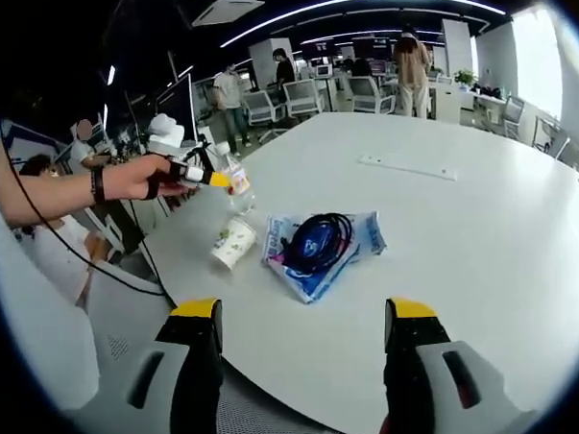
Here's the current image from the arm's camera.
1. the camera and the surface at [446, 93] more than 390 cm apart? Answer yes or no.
No.
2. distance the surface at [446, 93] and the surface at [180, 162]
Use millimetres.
~3183 mm.
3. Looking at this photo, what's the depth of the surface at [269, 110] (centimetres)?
~285.1 cm.
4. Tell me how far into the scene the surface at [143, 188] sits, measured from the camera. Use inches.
~11.4 in.
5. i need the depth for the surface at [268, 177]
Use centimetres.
~60.2 cm.
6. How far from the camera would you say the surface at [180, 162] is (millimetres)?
~312 mm.
